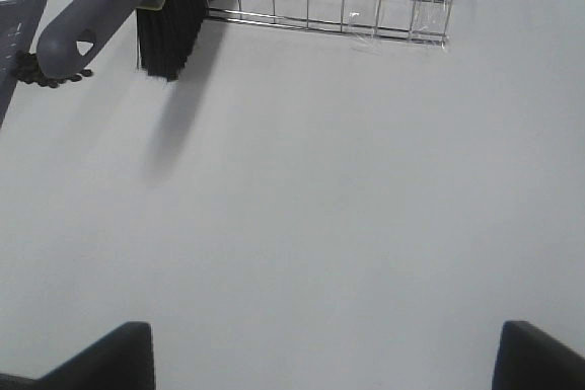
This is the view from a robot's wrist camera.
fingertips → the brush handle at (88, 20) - 13 inches
